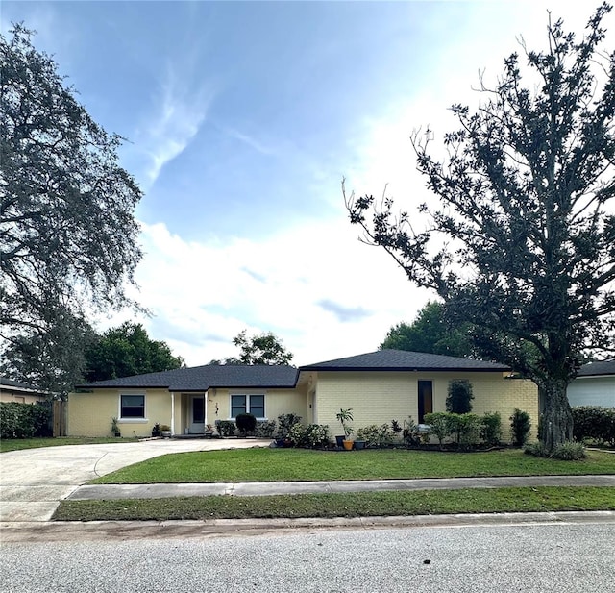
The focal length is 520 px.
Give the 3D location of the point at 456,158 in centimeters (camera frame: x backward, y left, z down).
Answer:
(-1514, -433, -401)

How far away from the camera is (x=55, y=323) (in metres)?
18.1

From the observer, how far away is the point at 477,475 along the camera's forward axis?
10758 mm

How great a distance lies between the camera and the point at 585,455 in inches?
536

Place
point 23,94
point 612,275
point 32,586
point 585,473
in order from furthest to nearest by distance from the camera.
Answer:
point 23,94 > point 612,275 > point 585,473 > point 32,586

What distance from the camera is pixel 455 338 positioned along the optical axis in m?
44.8

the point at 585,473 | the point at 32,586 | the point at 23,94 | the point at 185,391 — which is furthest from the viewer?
the point at 185,391

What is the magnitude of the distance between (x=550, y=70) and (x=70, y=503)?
15.5 meters

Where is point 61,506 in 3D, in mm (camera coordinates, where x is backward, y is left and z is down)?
(-8312, 3920, 3347)

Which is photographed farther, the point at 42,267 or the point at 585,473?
the point at 42,267

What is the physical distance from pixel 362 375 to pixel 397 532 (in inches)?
443

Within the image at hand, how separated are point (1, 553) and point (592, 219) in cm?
1415

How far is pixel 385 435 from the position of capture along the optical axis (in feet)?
56.3

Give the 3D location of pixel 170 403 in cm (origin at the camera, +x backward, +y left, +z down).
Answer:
(-2595, 680, 530)

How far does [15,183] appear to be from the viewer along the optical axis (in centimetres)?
1504

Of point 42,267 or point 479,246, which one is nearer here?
point 479,246

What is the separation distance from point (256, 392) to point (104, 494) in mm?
16353

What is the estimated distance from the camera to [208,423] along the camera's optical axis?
25.2 metres

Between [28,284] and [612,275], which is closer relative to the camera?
[612,275]

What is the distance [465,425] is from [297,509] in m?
9.76

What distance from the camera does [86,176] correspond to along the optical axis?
695 inches

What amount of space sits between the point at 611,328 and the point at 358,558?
1145 cm

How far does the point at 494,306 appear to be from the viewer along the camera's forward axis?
1321 centimetres
